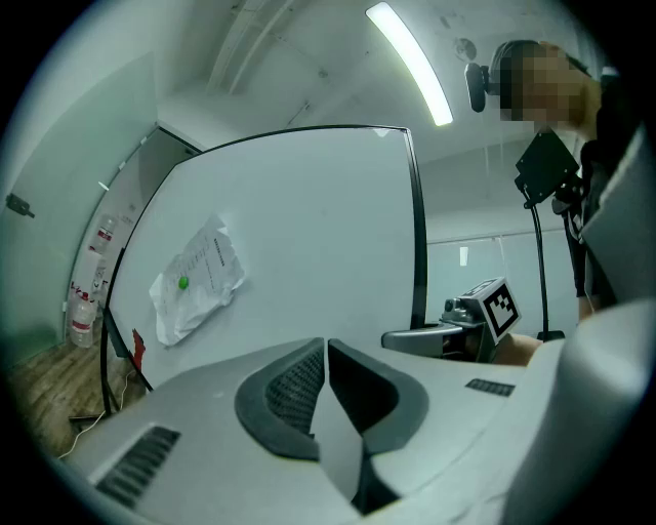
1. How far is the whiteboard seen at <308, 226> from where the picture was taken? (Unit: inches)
10.8in.
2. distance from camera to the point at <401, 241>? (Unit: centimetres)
24.1cm.
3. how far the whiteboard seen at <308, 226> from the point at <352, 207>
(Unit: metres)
0.088m.
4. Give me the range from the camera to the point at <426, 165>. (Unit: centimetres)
205.8cm.
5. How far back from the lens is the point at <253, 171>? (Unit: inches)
14.0in.
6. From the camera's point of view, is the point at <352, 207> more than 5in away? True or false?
True.
